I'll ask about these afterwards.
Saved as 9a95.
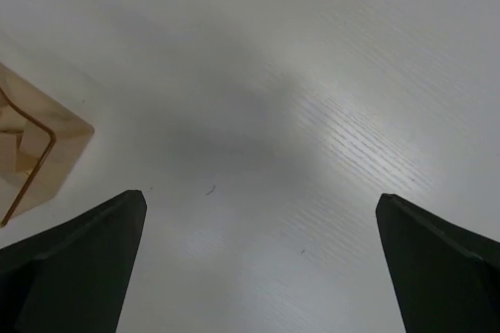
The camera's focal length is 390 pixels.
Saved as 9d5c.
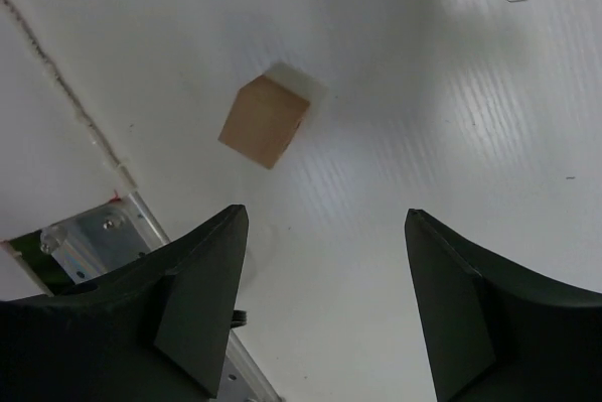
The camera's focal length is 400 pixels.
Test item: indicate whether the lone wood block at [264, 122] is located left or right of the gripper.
left

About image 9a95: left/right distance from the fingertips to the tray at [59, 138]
left: 0.148 meters

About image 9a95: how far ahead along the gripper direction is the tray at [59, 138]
0.114 meters

